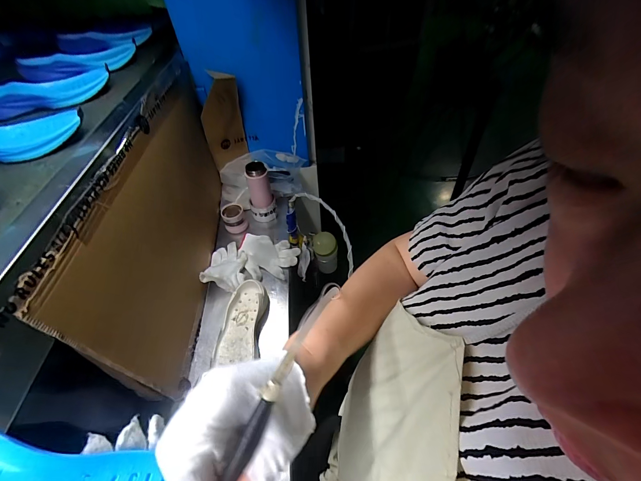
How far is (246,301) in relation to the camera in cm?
72.1

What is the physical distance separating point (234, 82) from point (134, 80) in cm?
27.1

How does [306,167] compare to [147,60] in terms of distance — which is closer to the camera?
[147,60]

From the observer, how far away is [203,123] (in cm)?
85.4

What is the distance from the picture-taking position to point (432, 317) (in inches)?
9.37

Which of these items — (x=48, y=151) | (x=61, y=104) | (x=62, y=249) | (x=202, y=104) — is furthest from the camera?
(x=202, y=104)

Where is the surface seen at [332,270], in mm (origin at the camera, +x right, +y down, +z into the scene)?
(41, 102, 1015)

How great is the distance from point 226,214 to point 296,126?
393 millimetres

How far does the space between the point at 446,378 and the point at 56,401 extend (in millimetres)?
751

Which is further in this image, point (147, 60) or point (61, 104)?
point (147, 60)

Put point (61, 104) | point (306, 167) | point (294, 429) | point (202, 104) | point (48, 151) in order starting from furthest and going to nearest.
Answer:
point (306, 167), point (202, 104), point (61, 104), point (48, 151), point (294, 429)

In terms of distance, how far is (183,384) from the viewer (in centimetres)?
60.9

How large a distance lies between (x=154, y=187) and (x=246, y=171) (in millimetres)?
251

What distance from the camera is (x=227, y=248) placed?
0.85 metres

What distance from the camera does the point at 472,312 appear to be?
0.21m

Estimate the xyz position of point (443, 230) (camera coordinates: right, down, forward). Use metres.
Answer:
(0.120, -0.010, 0.288)

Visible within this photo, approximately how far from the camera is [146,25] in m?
0.83

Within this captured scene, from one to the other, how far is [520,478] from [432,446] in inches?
2.41

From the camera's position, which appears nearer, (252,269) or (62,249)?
(62,249)

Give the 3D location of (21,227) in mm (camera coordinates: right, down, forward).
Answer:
(-352, -16, 349)

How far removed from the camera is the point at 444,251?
0.28 metres

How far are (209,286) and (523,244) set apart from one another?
2.394 feet

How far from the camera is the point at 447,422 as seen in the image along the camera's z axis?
0.19m
